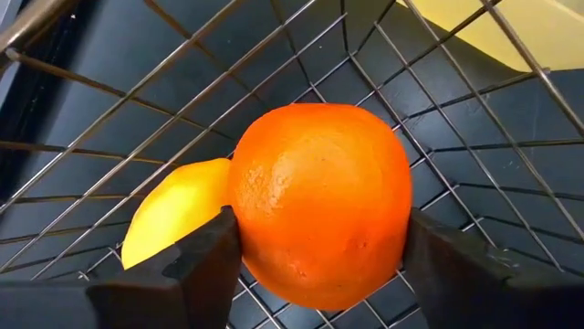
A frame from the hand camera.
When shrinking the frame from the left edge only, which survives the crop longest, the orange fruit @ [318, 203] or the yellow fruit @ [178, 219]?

the orange fruit

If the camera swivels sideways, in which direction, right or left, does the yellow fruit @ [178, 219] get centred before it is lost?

left

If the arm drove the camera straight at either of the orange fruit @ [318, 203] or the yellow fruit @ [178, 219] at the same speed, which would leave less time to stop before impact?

the orange fruit

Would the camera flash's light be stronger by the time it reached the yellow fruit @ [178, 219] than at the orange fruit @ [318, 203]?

no

